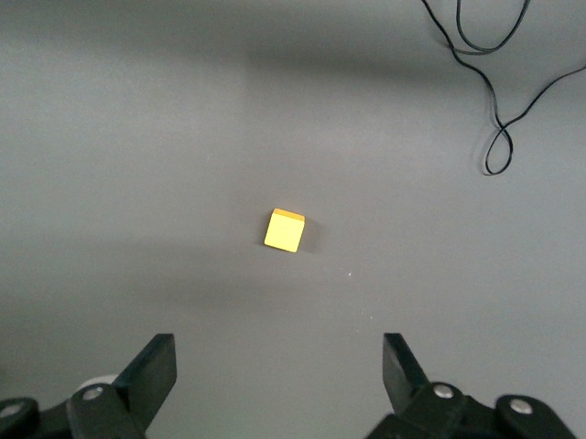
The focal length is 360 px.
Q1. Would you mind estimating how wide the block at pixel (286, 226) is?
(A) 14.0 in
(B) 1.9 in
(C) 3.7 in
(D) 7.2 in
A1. (B)

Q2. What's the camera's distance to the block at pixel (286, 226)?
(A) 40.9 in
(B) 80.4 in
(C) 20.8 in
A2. (C)

